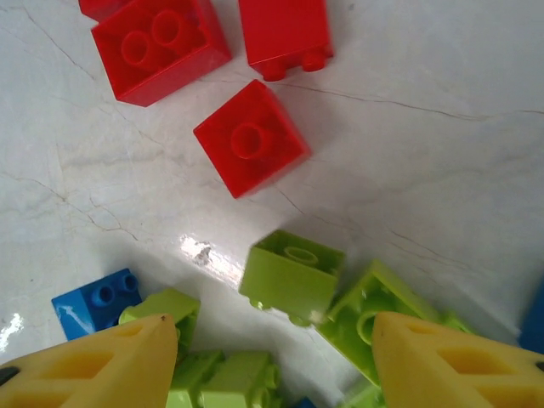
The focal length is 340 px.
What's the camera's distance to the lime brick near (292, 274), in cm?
approx. 11.4 cm

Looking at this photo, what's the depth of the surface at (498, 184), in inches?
approx. 4.7 in

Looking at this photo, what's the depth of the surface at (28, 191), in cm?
approx. 19.1 cm

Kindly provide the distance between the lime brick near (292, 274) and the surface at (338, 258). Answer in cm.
approx. 2.8 cm

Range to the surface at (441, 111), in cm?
approx. 12.2 cm

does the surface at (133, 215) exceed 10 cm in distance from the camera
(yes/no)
yes

